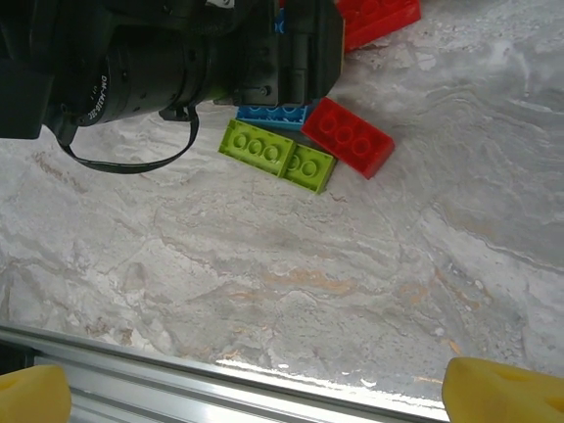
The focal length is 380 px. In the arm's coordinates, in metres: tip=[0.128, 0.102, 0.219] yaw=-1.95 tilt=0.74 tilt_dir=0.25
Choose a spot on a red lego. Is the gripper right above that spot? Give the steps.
Red lego: at (355, 142)
Going straight down, the gripper lands at: (392, 316)
Error right in the image: about -0.014 m
Error up in the image: about 0.127 m
Image right, in the arm's axes = (cos(yaw), sin(yaw)) = (cos(-1.95), sin(-1.95)) = (-0.370, -0.929)
Image up, in the arm's axes = (-sin(yaw), cos(yaw)) = (0.929, -0.370)
Move = error right * image right + error up * image up = -0.014 * (-0.370, -0.929) + 0.127 * (0.929, -0.370) = (0.123, -0.034) m
Goal = tip + move = (0.128, 0.102) + (0.123, -0.034) = (0.251, 0.068) m
Distance to move = sqrt(0.123^2 + (-0.034)^2) = 0.128 m
Lined up (within 0.02 m)? 0.128 >= 0.02, so no
